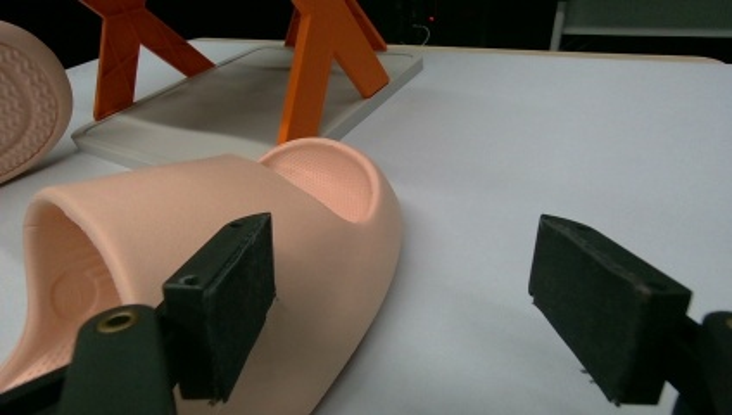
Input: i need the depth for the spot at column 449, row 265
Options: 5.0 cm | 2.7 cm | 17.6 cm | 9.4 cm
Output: 17.6 cm
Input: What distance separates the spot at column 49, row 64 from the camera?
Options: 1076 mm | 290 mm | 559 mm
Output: 290 mm
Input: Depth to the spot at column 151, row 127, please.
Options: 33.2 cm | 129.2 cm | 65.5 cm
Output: 33.2 cm
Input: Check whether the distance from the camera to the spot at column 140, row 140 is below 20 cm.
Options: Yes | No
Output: No
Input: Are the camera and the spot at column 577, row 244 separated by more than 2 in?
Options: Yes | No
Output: Yes
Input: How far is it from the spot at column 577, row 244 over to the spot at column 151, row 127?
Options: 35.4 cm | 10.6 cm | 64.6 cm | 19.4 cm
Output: 35.4 cm
